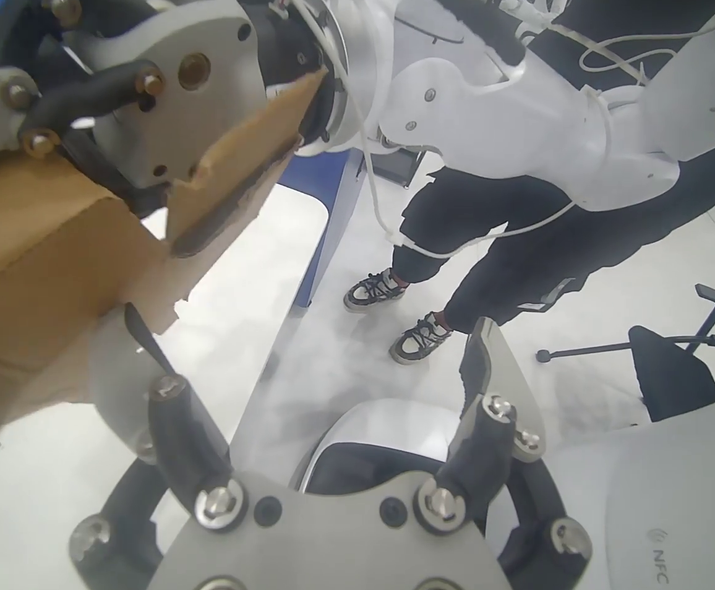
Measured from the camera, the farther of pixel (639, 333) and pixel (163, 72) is pixel (639, 333).
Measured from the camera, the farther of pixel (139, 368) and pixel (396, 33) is pixel (396, 33).
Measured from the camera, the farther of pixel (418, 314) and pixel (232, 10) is pixel (418, 314).
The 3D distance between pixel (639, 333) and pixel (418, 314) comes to 79 cm.
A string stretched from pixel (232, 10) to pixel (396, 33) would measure 10 cm.
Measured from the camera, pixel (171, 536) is 23 cm away.
